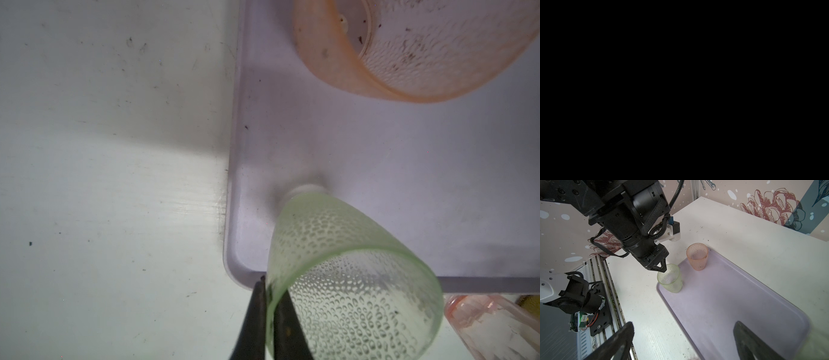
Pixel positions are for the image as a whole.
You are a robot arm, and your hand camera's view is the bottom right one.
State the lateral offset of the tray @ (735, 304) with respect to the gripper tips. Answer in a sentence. The lateral shift required before the jaws line up with the tray @ (735, 304) is 15.8cm to the right.
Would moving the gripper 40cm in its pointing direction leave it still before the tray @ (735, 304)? No.
